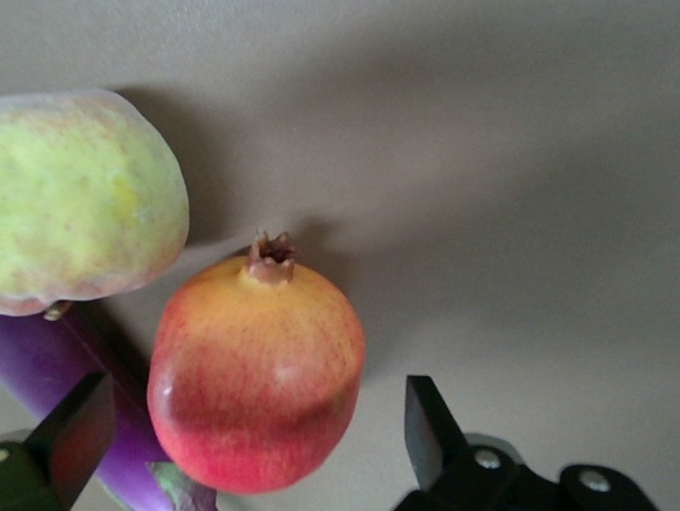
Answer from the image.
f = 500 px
distance, fingertips to the pale yellow-green fruit: 4 in
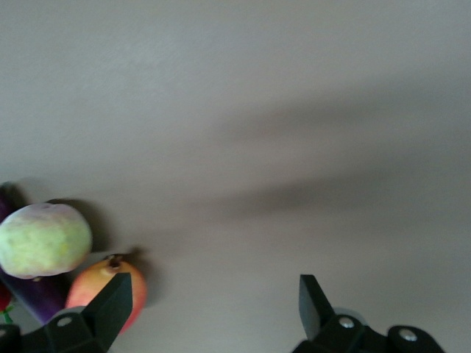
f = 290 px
distance, fingertips to the pale yellow-green fruit: 7 in
